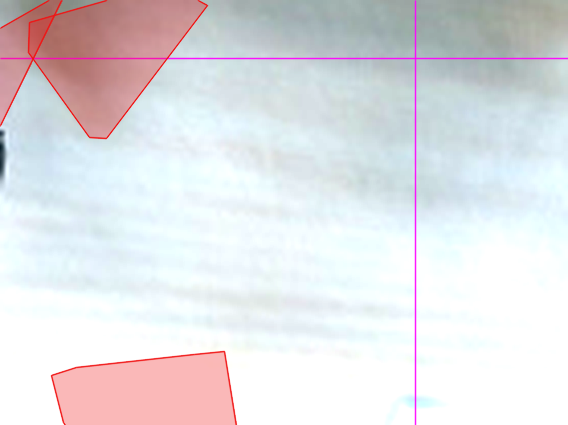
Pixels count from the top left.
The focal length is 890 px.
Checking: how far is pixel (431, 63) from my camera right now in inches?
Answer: 4.6 inches
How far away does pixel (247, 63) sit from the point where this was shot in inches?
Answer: 4.6 inches
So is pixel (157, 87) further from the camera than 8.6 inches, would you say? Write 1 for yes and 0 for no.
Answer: 0
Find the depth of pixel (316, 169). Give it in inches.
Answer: 4.8 inches
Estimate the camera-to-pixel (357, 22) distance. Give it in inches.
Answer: 4.5 inches
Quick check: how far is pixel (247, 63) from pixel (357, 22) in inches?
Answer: 0.6 inches
